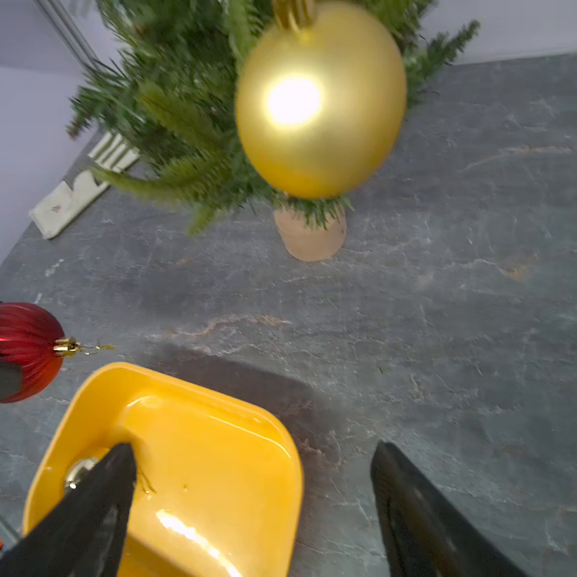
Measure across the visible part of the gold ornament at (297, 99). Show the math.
Real size ~ 5.5 cm
Opposite edges: (235, 99), (407, 99)
Size in pixels = 407 - 235 = 172 px
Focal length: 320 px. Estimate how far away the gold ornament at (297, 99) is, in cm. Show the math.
Distance from the camera = focal length * real size / size in pixels = 320 * 5.5 / 172 = 10.2 cm
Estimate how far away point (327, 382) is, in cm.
31.7
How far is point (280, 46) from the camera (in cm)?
9.8
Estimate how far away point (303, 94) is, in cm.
9.7
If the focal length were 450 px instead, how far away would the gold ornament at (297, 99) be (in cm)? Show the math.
Distance from the camera = focal length * real size / size in pixels = 450 * 5.5 / 172 = 14.4 cm
